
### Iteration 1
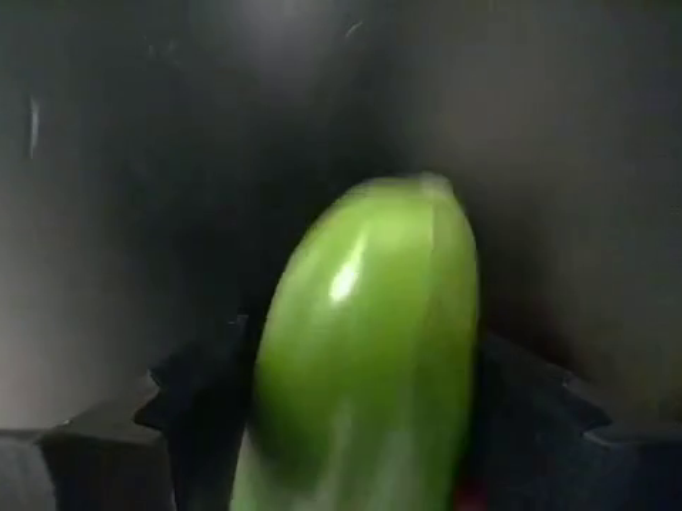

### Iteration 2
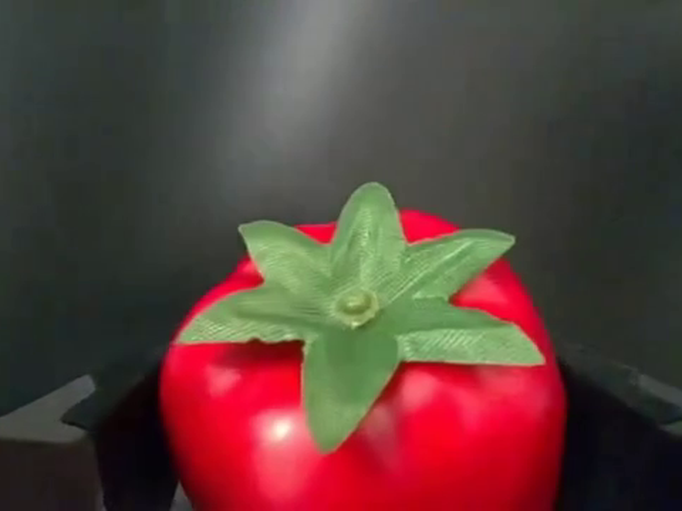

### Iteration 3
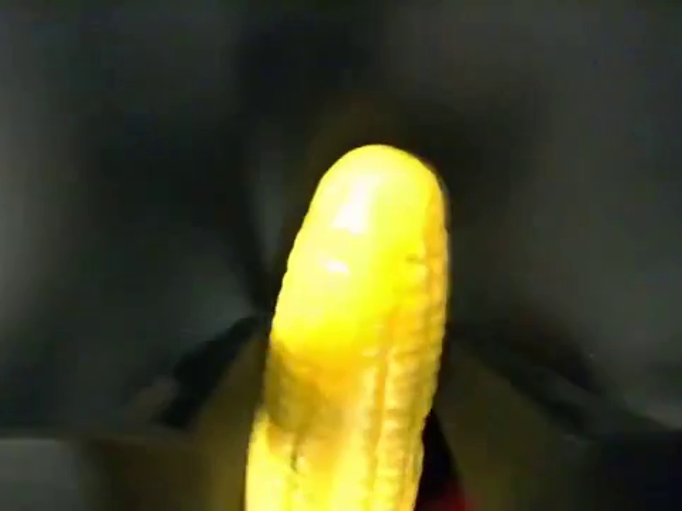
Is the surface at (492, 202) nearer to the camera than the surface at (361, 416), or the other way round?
surface at (361, 416)

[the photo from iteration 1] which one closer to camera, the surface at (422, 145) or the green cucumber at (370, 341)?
green cucumber at (370, 341)

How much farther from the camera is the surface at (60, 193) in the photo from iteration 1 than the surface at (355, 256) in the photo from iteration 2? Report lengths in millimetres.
31

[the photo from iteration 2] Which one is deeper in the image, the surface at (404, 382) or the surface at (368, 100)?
surface at (368, 100)

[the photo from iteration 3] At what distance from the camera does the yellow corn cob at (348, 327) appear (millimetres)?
83

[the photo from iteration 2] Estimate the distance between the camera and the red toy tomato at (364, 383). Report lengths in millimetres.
62

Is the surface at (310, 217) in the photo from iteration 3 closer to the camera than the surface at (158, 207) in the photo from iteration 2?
Yes.

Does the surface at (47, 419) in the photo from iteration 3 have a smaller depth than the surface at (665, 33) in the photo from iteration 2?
Yes.

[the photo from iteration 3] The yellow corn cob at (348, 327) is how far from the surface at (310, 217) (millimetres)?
23

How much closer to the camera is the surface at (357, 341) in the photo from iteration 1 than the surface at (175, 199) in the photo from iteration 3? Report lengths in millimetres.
24

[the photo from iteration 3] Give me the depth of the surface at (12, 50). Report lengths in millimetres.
86

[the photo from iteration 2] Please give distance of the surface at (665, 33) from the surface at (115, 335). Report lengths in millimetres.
255

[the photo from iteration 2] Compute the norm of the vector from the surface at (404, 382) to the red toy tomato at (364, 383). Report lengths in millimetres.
7

